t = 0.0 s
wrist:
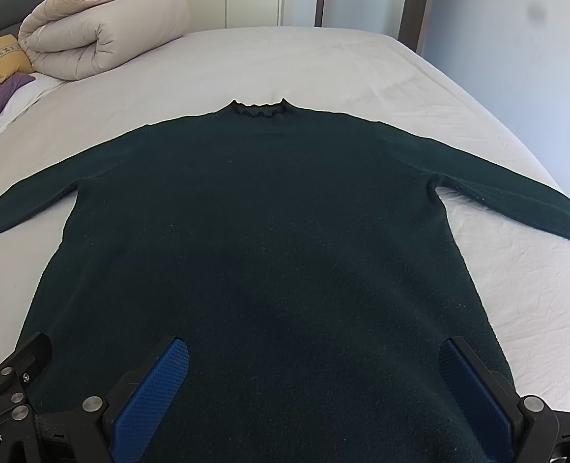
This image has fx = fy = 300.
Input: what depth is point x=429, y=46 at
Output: 157.1 cm
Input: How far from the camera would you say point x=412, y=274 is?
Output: 30.0 cm
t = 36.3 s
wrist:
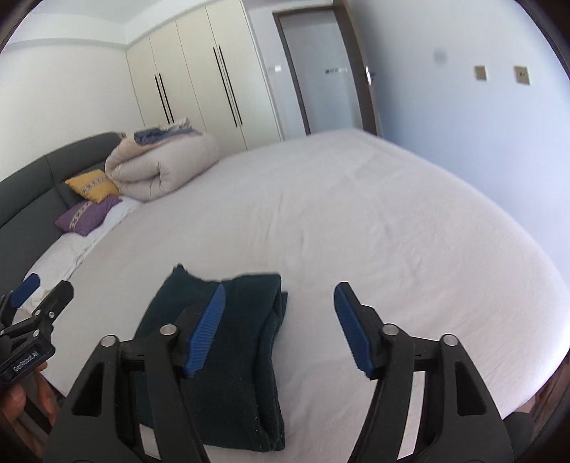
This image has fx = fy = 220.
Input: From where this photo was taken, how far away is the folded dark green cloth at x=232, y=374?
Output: 18.4 cm
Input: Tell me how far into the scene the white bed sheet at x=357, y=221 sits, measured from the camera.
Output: 45.8 cm
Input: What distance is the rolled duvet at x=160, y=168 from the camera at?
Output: 101.1 cm
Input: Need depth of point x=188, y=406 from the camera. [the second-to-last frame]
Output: 20.6 cm
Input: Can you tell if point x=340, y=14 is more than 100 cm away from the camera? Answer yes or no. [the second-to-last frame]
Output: yes
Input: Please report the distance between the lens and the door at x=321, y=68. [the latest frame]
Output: 245.9 cm
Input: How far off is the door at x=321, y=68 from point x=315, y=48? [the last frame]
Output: 33.1 cm
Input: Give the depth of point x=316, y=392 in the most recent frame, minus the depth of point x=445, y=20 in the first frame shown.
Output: -116.6 cm
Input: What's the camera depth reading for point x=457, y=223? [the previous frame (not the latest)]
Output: 35.7 cm
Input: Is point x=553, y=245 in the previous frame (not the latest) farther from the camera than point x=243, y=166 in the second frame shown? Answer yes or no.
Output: no
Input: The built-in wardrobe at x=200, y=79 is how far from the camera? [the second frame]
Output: 168.5 cm
